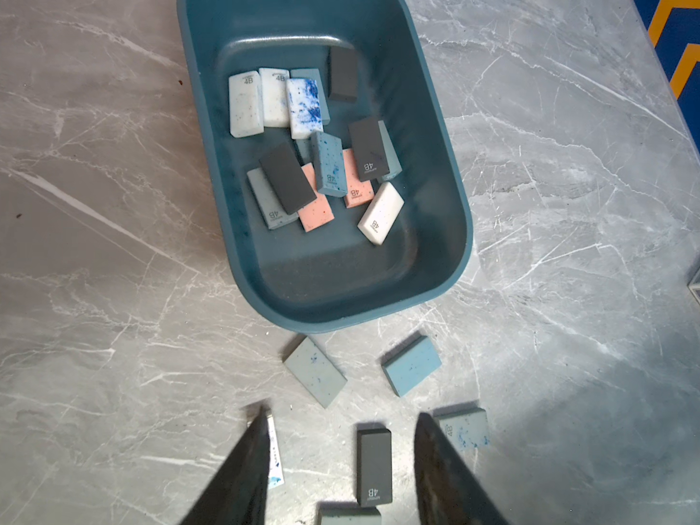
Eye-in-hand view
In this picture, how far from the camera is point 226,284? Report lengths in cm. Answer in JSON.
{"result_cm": 23.8}
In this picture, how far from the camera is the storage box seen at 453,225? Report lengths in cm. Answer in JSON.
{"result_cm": 23.8}
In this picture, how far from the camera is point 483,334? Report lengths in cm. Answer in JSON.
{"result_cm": 29.4}
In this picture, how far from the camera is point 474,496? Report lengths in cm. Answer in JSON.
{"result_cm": 6.7}
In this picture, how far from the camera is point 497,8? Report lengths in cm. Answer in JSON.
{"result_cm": 36.1}
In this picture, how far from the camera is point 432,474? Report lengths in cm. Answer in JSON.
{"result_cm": 7.9}
